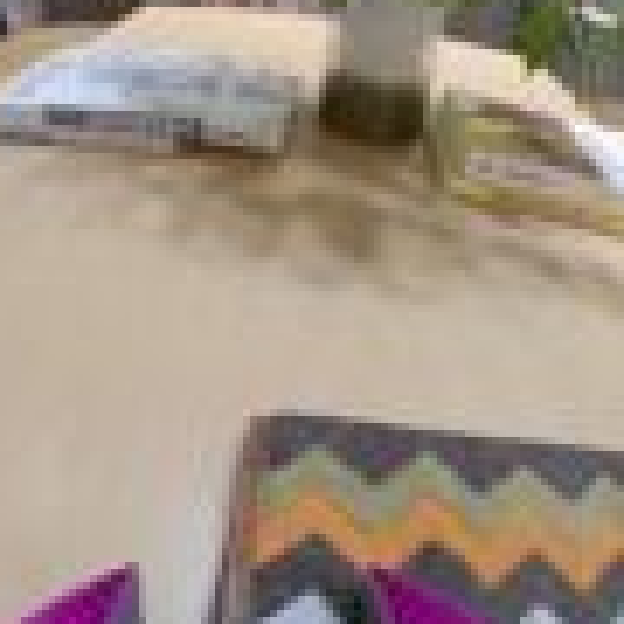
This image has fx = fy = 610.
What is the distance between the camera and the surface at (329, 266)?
Approximately 13.8 in.
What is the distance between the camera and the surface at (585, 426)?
Approximately 10.9 in.
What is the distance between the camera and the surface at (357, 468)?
Approximately 8.7 in.
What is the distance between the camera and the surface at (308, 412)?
Approximately 9.4 in.
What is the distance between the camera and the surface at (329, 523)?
Approximately 7.9 in.
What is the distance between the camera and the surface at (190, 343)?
Approximately 11.2 in.
